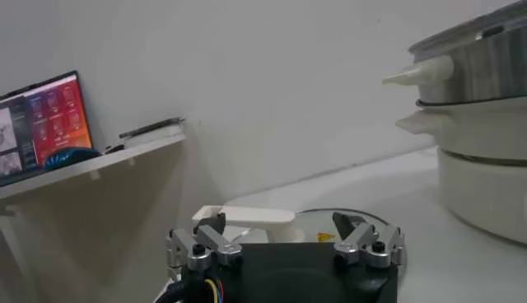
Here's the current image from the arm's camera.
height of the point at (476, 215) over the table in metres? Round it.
0.03
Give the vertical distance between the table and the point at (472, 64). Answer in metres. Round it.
0.19
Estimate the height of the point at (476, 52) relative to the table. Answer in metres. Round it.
0.20
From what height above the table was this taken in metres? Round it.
0.21
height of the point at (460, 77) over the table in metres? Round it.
0.18
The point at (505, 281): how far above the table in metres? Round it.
0.00
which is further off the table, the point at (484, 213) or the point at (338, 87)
point at (338, 87)
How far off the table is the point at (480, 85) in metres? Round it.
0.17
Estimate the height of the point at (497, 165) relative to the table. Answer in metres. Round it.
0.09
